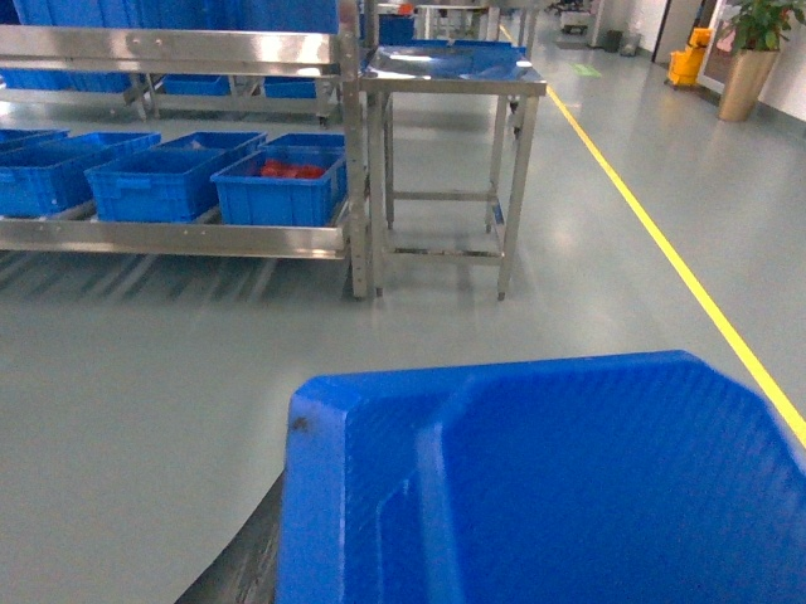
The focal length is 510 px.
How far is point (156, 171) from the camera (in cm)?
192.4
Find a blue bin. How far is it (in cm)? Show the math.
Position in the image: (253, 198)
Edges: (217, 186), (340, 186)
Size in the image = 340 − 217 = 123 px
Actual size ≈ 39.0 cm
Distance = focal length × actual size ÷ size in the image = 510 × 39.0 ÷ 123 = 161.7 cm
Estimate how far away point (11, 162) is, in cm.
174.4
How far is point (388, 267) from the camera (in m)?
2.132
